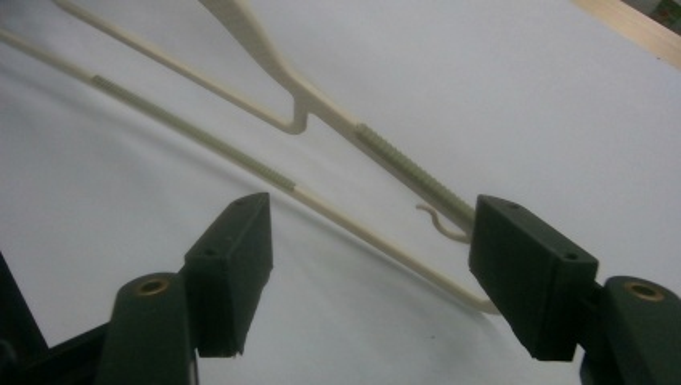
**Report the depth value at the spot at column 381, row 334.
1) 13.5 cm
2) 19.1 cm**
2)

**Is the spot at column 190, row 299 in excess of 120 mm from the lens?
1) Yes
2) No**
2)

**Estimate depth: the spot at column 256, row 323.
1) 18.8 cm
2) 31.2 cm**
1)

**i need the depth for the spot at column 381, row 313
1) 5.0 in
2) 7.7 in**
2)

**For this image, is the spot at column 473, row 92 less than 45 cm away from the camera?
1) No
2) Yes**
2)

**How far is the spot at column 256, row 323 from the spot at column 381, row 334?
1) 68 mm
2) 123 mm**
1)

